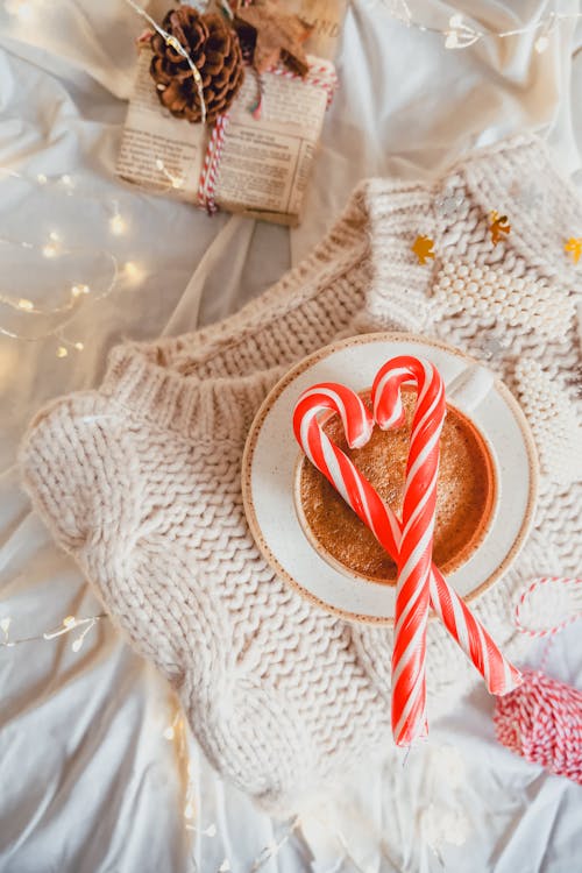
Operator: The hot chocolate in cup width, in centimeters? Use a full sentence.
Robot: The hot chocolate in cup has a width of 10.3cm.
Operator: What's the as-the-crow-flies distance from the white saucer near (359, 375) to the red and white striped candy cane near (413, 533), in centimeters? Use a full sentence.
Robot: The direct distance between the white saucer near (359, 375) and the red and white striped candy cane near (413, 533) works out to 10.4cm.
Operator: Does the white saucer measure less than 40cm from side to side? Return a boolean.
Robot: true
